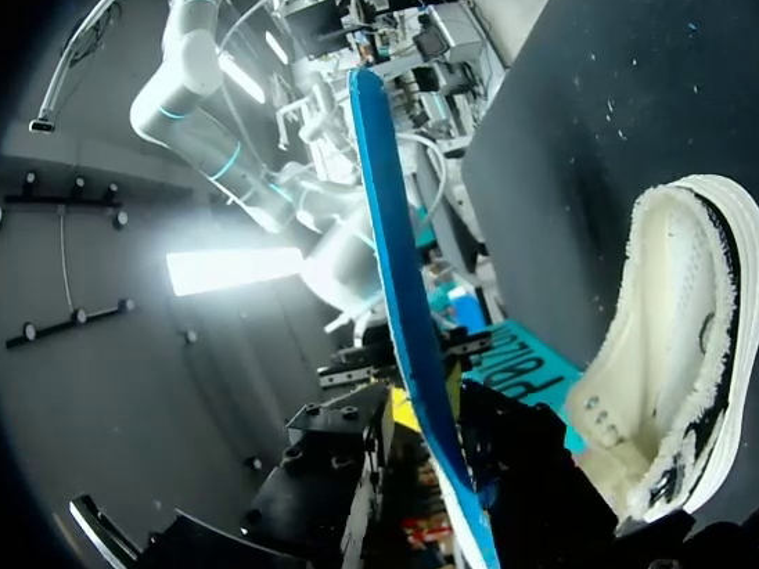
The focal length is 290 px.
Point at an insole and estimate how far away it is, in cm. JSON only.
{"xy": [391, 218], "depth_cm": 8.7}
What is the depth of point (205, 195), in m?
2.368
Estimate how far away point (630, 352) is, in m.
0.142
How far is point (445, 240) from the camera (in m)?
1.717
